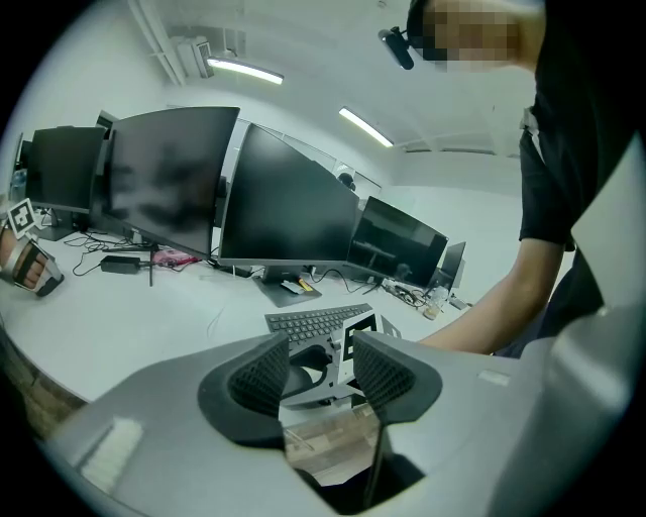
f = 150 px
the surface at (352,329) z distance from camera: 188mm
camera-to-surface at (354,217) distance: 680mm
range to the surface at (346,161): 2989mm
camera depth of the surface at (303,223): 451mm
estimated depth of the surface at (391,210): 702mm
